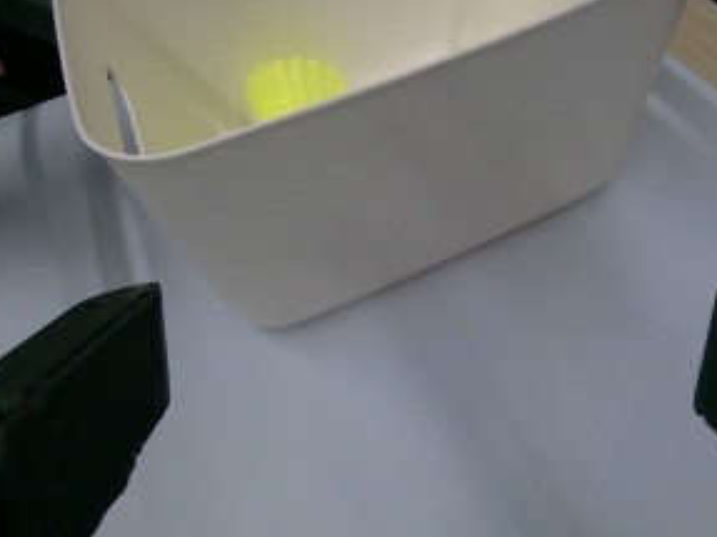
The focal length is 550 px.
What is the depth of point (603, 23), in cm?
20.4
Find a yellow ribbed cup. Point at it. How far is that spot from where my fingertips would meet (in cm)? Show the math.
Where the fingertips would meet: pixel (419, 291), depth ≈ 11.2 cm
Yellow ribbed cup: pixel (293, 86), depth ≈ 33.2 cm
Forward = object depth - fingertip depth = 33.2 - 11.2 = 22.0 cm
Right of the fingertips ≈ -5.9 cm
Down from the fingertips ≈ -11.3 cm
Total distance = sqrt(forward^2 + right^2 + down^2) = sqrt(22.0^2 + (-5.9)^2 + (-11.3)^2) = 25.4 cm
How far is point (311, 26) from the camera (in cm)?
35.4
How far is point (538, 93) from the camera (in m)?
0.220
